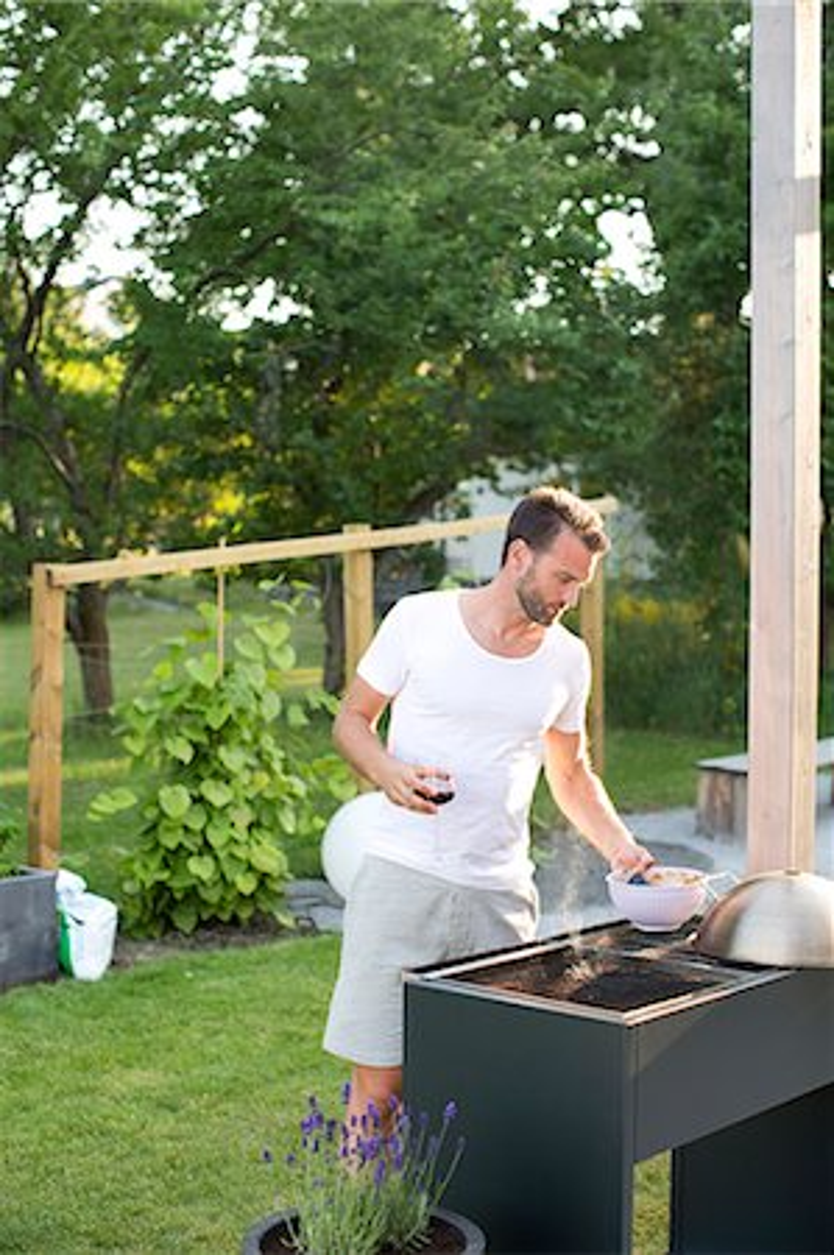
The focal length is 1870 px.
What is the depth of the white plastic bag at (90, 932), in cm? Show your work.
Edges: (79, 876), (79, 981)
Actual size: about 28.7 cm
Size in the image = 981 - 876 = 105 px
Depth = focal length * actual size / size in the image = 1870 * 28.7 / 105 = 511.1 cm
